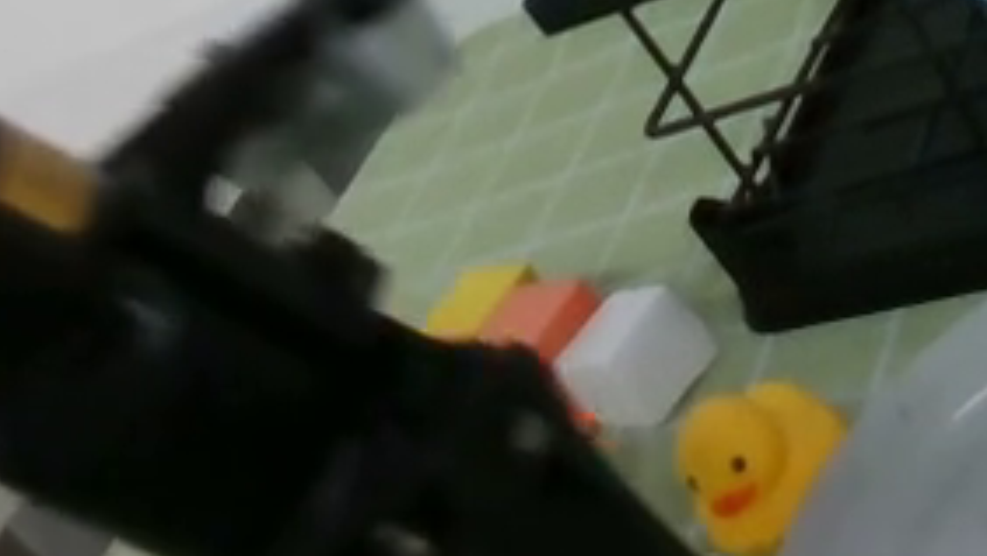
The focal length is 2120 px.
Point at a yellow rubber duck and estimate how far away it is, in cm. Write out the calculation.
Position in the image: (754, 449)
Edge pixels: (704, 529), (790, 384)
Size in pixels = √((790 − 704)² + (529 − 384)²) = 169 px
Physical size ≈ 4.4 cm
Distance = focal length × physical size / size in pixels = 2120 × 4.4 / 169 = 55.2 cm
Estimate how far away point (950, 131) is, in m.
0.61
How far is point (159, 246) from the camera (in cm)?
40.2
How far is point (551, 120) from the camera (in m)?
0.79
